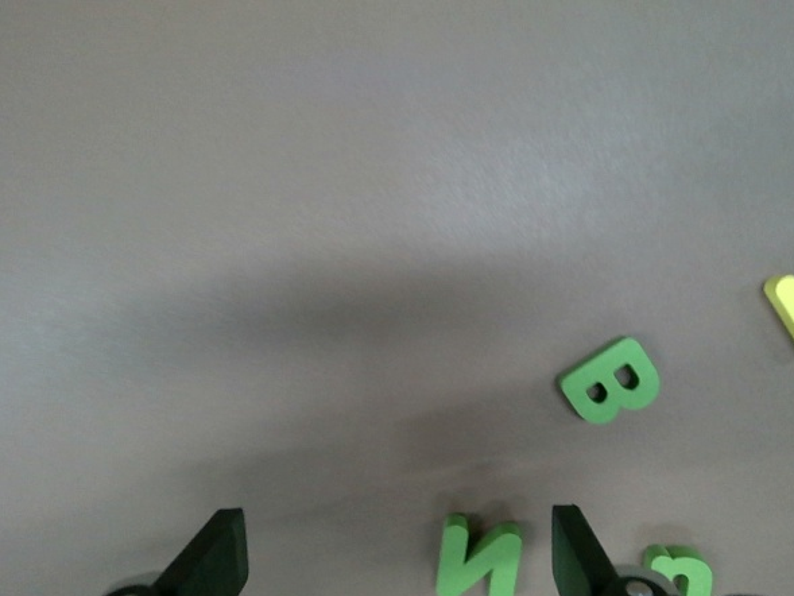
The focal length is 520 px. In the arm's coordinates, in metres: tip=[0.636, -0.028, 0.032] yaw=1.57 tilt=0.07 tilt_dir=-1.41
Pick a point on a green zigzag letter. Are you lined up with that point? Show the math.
Green zigzag letter: pixel (495, 558)
Spot straight below the gripper: (411, 468)
Error right in the image ≈ 0.031 m
Error up in the image ≈ -0.034 m
Image right, in the arm's axes = (cos(yaw), sin(yaw)) = (cos(1.57), sin(1.57)) = (0.001, 1.000)
Image up, in the arm's axes = (-sin(yaw), cos(yaw)) = (-1.000, 0.001)
Move = error right × image right + error up × image up = 0.031 × (0.001, 1.000) + (-0.034) × (-1.000, 0.001) = (0.034, 0.031) m
New position = tip + move = (0.636, -0.028) + (0.034, 0.031) = (0.670, 0.003) m
Distance to move = √(0.034² + 0.031²) = 0.046 m
Lined up (within 0.02 m)? 0.046 ≥ 0.02, so no
